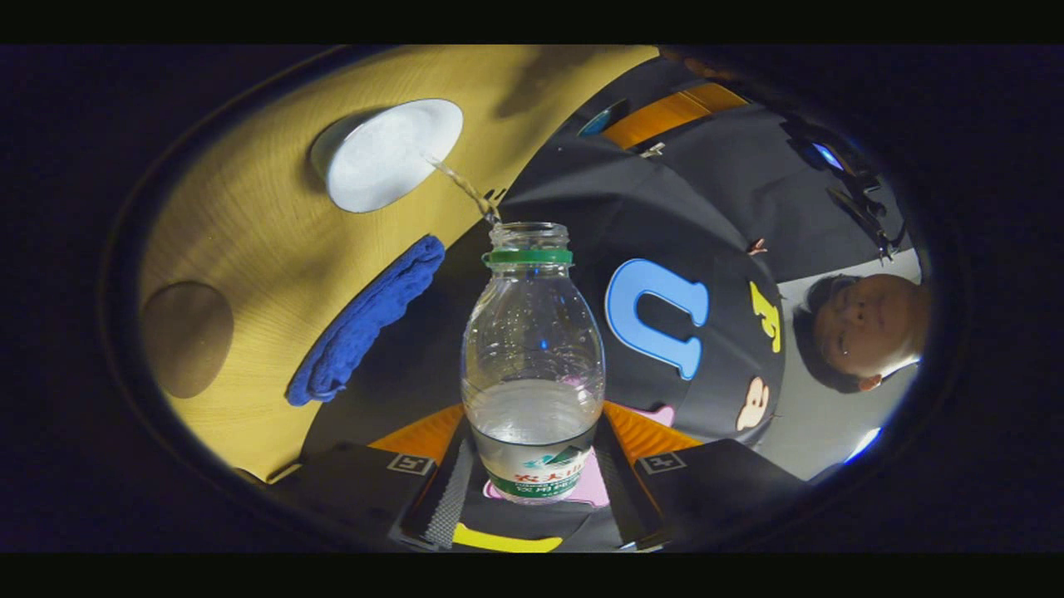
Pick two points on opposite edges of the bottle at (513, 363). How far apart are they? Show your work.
True size: about 6.1 cm
Edges: (461, 363), (603, 363)
Size in the image = 603 - 461 = 142 px
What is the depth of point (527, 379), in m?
0.100
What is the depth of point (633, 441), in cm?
9.5
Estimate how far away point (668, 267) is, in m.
0.657
